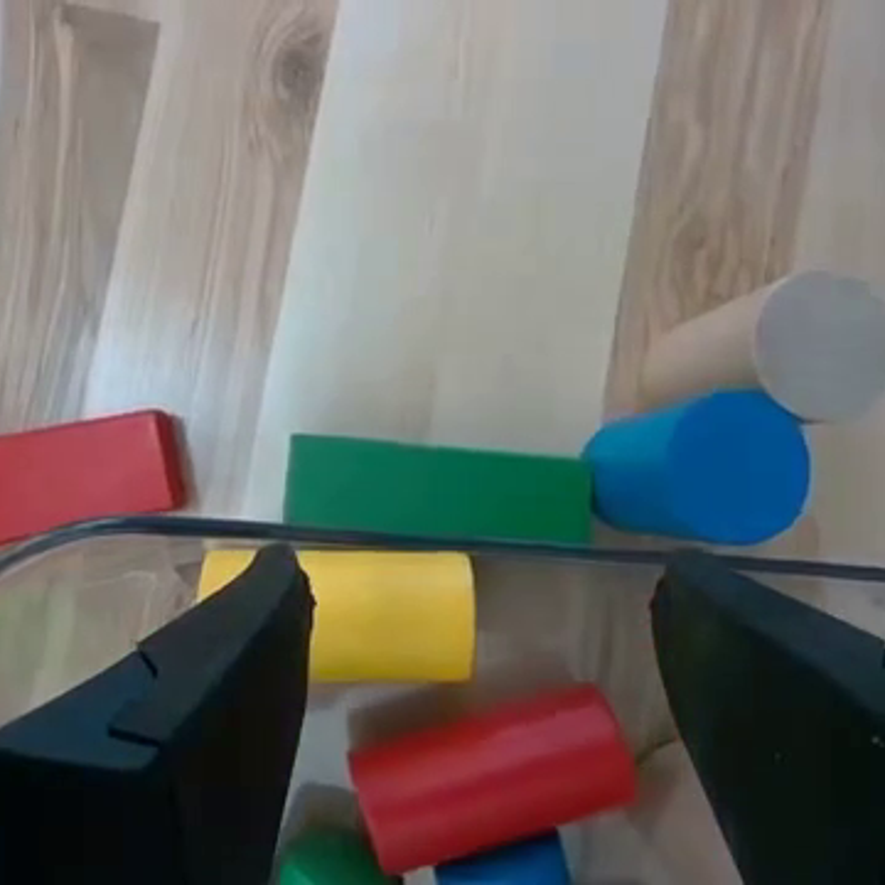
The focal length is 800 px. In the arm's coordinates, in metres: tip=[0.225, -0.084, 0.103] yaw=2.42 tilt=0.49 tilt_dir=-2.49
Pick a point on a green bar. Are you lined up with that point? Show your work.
Green bar: pixel (436, 487)
Where the gripper would land: (421, 578)
Gap right in the image ≈ 0.006 m
Gap up in the image ≈ 0.021 m
Image right, in the arm's axes = (cos(yaw), sin(yaw)) = (cos(2.42), sin(2.42)) = (-0.751, 0.661)
Image up, in the arm's axes = (-sin(yaw), cos(yaw)) = (-0.661, -0.751)
Move = gap right * image right + gap up * image up = 0.006 * (-0.751, 0.661) + 0.021 * (-0.661, -0.751) = (-0.018, -0.012) m
Target = tip + move = (0.225, -0.084) + (-0.018, -0.012) = (0.207, -0.096) m
Distance to move = sqrt((-0.018)^2 + (-0.012)^2) = 0.022 m
Lined up (within 0.02 m)? 0.022 >= 0.02, so no
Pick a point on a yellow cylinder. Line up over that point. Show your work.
Yellow cylinder: pixel (360, 613)
Where the gripper would land: (421, 578)
Gap right in the image ≈ -0.013 m
Gap up in the image ≈ -0.008 m
Image right, in the arm's axes = (cos(yaw), sin(yaw)) = (cos(2.42), sin(2.42)) = (-0.751, 0.661)
Image up, in the arm's axes = (-sin(yaw), cos(yaw)) = (-0.661, -0.751)
Move = gap right * image right + gap up * image up = -0.013 * (-0.751, 0.661) + (-0.008) * (-0.661, -0.751) = (0.015, -0.003) m
Target = tip + move = (0.225, -0.084) + (0.015, -0.003) = (0.240, -0.087) m
Distance to move = sqrt(0.015^2 + (-0.003)^2) = 0.015 m
Lined up before the move (within 0.02 m)? 0.015 < 0.02, so yes
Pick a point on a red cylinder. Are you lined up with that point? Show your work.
Red cylinder: pixel (490, 768)
Where the gripper would land: (421, 578)
Gap right in the image ≈ 0.016 m
Gap up in the image ≈ -0.041 m
Image right, in the arm's axes = (cos(yaw), sin(yaw)) = (cos(2.42), sin(2.42)) = (-0.751, 0.661)
Image up, in the arm's axes = (-sin(yaw), cos(yaw)) = (-0.661, -0.751)
Move = gap right * image right + gap up * image up = 0.016 * (-0.751, 0.661) + (-0.041) * (-0.661, -0.751) = (0.015, 0.041) m
Target = tip + move = (0.225, -0.084) + (0.015, 0.041) = (0.240, -0.043) m
Distance to move = sqrt(0.015^2 + 0.041^2) = 0.044 m
Lined up (within 0.02 m)? 0.044 >= 0.02, so no
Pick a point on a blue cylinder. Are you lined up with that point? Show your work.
Blue cylinder: pixel (699, 468)
Where the gripper would land: (421, 578)
Gap right in the image ≈ 0.049 m
Gap up in the image ≈ 0.022 m
Image right, in the arm's axes = (cos(yaw), sin(yaw)) = (cos(2.42), sin(2.42)) = (-0.751, 0.661)
Image up, in the arm's axes = (-sin(yaw), cos(yaw)) = (-0.661, -0.751)
Move = gap right * image right + gap up * image up = 0.049 * (-0.751, 0.661) + 0.022 * (-0.661, -0.751) = (-0.051, 0.016) m
Target = tip + move = (0.225, -0.084) + (-0.051, 0.016) = (0.174, -0.068) m
Distance to move = sqrt((-0.051)^2 + 0.016^2) = 0.053 m
Lined up (within 0.02 m)? 0.053 >= 0.02, so no
